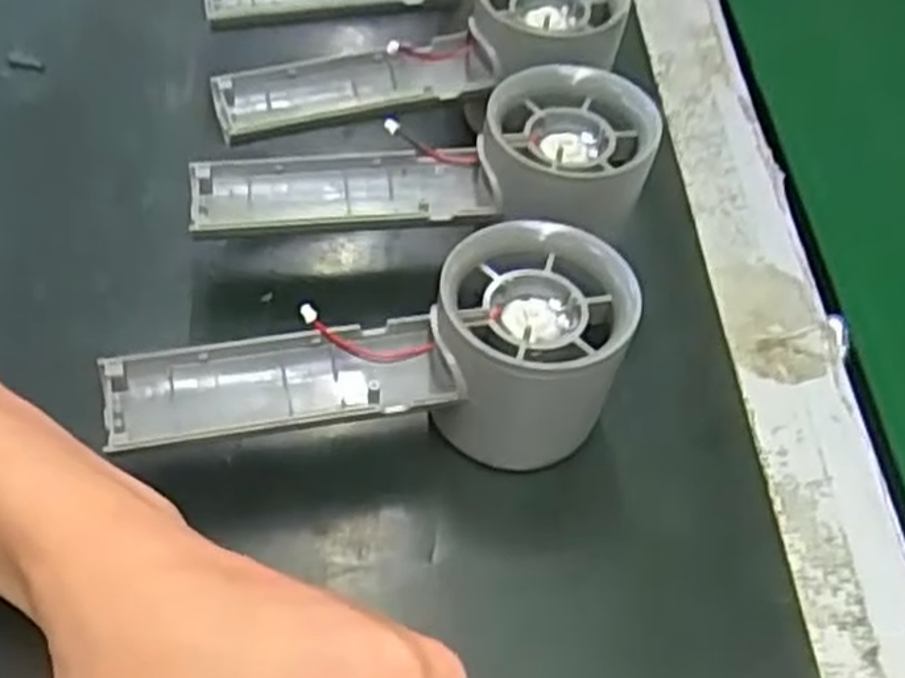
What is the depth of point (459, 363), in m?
0.258
